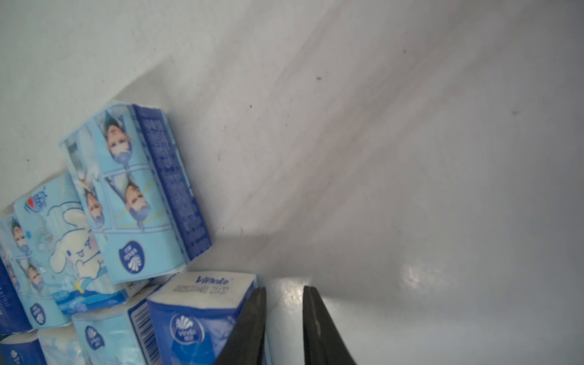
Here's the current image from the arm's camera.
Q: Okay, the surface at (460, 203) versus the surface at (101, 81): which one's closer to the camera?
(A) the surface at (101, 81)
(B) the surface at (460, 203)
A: B
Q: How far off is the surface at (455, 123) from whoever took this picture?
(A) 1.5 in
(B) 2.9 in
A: B
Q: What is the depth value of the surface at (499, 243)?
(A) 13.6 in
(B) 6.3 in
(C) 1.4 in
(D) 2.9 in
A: D
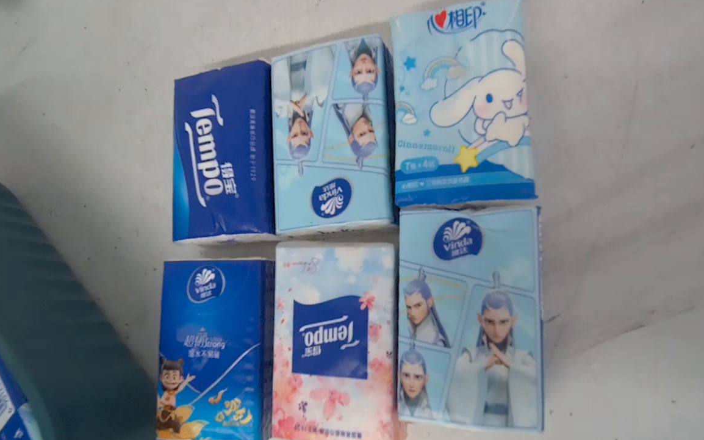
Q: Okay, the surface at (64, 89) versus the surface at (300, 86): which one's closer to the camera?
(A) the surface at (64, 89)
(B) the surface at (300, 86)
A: B
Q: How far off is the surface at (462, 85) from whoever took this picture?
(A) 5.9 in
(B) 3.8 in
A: A
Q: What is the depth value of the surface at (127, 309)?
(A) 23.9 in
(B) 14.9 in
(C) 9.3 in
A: C
